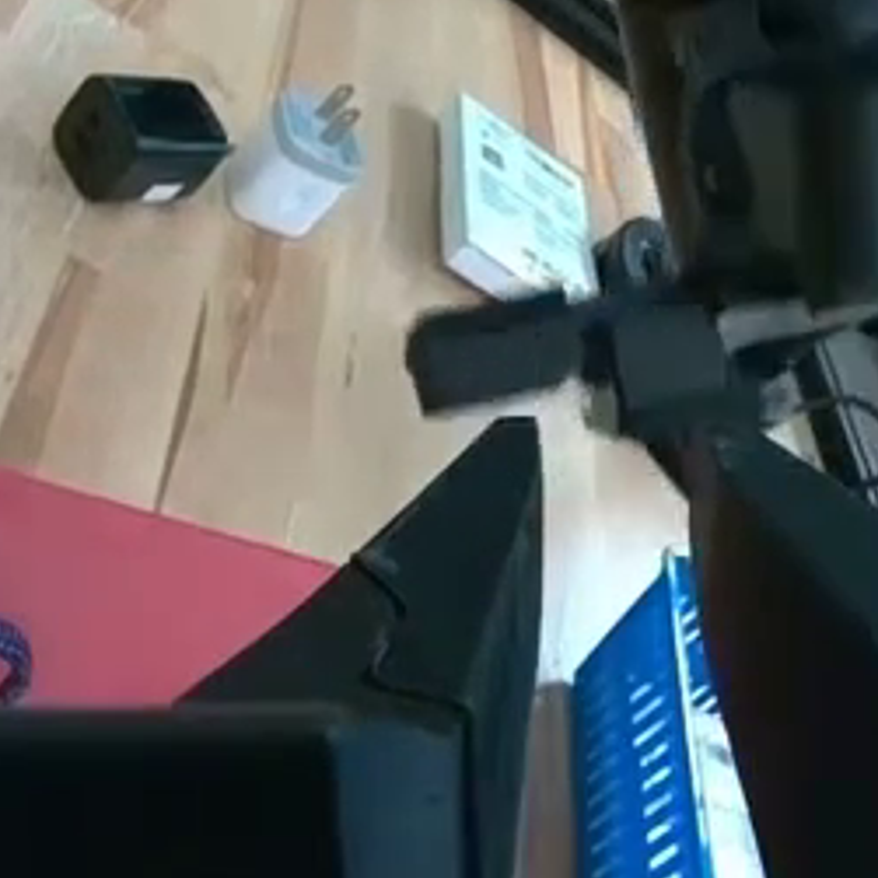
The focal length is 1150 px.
<question>If you subtract the horizontal image position of the white card near (519,204) from that of the tiny dark block near (145,134), measured from the left edge, is the result positive?</question>
<answer>no</answer>
<question>To bring the camera into contact with one of the tiny dark block near (145,134) or the white card near (519,204), which needs less travel?</question>
<answer>the tiny dark block</answer>
<question>A pointer held at the white card near (519,204) should indicate the tiny dark block near (145,134). Which way in the image does it aim horizontally, right or left?</question>
<answer>left</answer>
